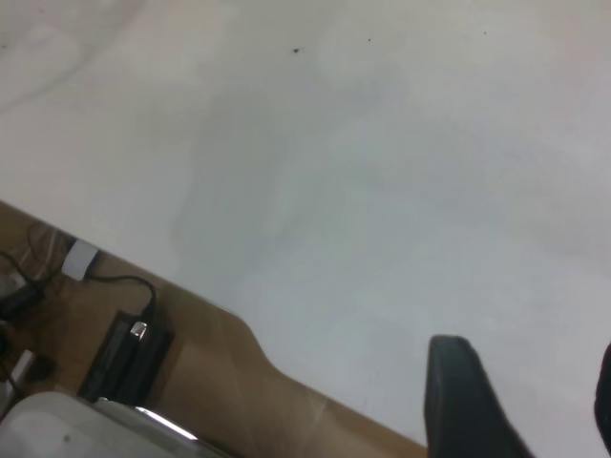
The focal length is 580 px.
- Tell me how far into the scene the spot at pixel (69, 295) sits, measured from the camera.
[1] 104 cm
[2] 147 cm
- 2
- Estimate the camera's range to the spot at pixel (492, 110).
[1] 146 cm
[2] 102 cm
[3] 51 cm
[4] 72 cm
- 3
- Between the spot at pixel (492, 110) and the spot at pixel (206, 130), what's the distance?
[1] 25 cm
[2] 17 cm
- 1
